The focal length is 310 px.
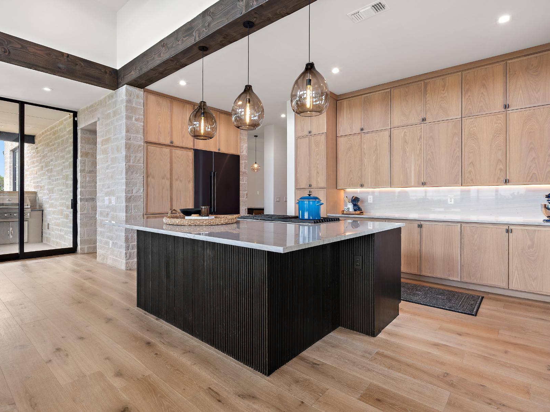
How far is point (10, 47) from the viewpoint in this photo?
139 inches

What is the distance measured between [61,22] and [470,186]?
5663mm

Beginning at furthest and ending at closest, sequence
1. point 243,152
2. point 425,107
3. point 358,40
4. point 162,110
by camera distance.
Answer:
point 243,152 → point 162,110 → point 425,107 → point 358,40

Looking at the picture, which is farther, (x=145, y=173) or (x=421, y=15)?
(x=145, y=173)

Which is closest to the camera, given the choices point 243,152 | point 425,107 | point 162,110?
point 425,107

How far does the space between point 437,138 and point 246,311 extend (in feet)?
11.5

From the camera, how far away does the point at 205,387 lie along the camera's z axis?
171 centimetres

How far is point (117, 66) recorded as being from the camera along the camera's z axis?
14.8ft

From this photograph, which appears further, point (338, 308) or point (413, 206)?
point (413, 206)

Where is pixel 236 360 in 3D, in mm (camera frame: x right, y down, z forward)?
(-256, 1029, 2019)

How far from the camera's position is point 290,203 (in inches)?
211

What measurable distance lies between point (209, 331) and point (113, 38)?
447 cm

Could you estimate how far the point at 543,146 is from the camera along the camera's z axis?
3.44m

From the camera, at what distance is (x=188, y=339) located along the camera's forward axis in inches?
91.3

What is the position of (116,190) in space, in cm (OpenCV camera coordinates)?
(-245, -23, 462)

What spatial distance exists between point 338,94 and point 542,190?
2.92 m

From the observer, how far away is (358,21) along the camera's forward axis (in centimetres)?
295

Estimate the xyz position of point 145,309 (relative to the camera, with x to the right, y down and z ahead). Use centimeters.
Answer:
(-123, 98, 285)

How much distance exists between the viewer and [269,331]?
1855 mm

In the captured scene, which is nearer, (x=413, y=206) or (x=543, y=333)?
(x=543, y=333)

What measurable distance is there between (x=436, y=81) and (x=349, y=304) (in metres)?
3.26

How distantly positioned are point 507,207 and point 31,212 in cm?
732

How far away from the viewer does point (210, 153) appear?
563cm
